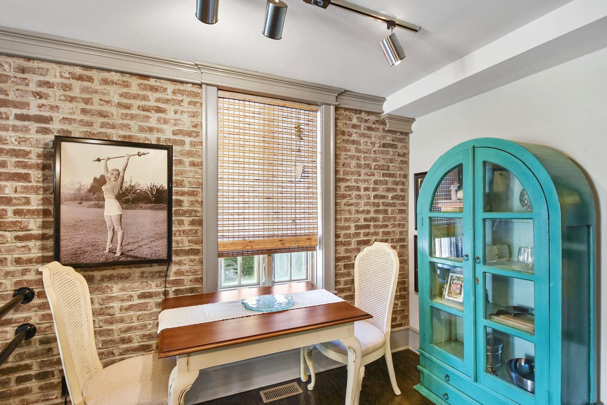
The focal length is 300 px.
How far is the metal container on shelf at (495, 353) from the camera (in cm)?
198.4
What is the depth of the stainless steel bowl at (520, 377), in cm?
184.7
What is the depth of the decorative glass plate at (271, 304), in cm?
194.3
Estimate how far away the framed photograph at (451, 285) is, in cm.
228.3
